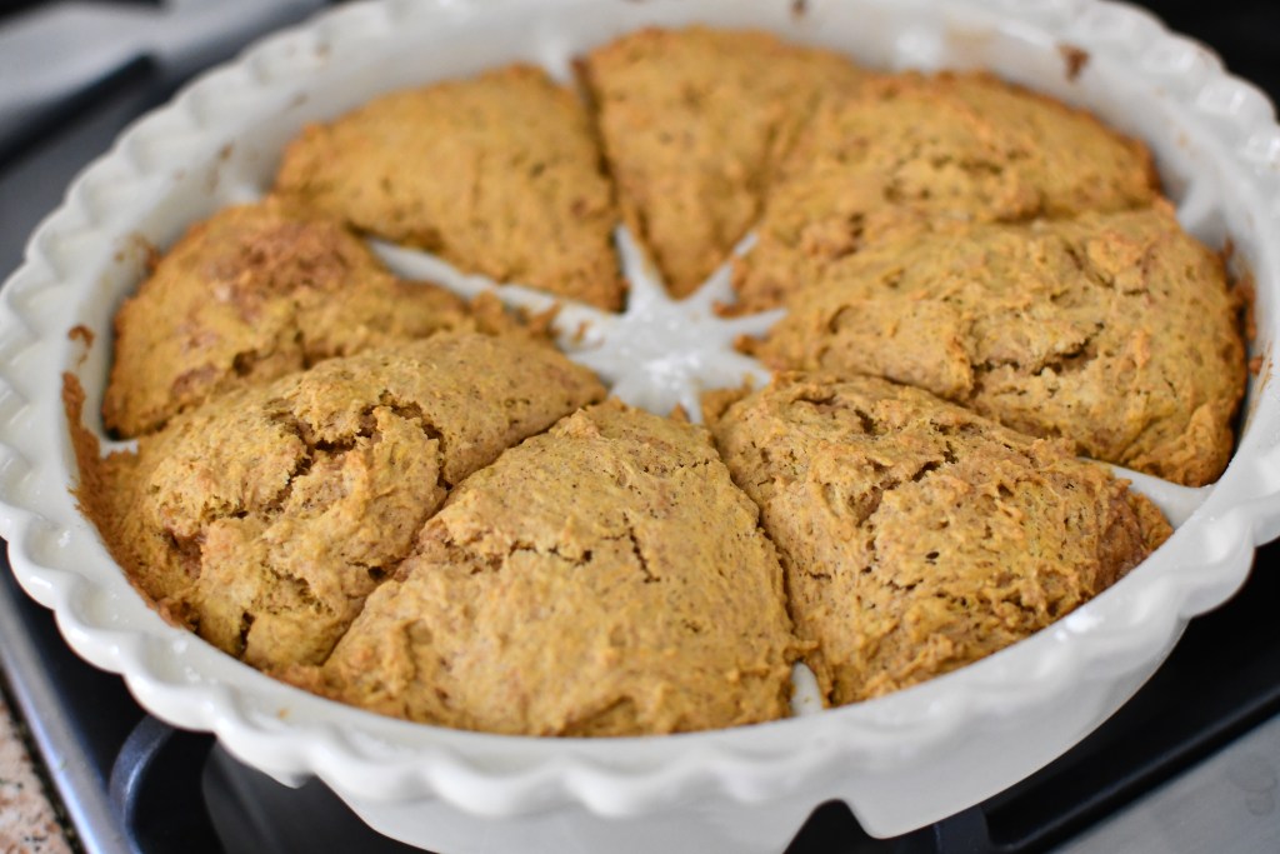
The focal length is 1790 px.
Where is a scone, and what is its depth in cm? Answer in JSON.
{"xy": [318, 483], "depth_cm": 36.6}
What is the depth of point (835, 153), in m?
0.447
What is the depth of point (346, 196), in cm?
45.3
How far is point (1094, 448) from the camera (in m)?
0.382
